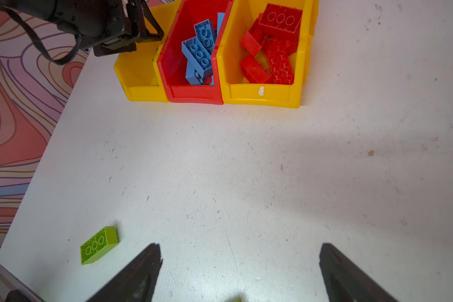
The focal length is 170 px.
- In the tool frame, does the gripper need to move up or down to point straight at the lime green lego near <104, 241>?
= down
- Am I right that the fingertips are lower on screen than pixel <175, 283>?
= No
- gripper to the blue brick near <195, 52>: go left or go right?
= left
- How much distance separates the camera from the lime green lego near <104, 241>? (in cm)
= 30.0
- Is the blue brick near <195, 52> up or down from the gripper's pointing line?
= up
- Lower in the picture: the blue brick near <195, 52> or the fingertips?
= The fingertips
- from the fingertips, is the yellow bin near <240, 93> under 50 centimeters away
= Yes
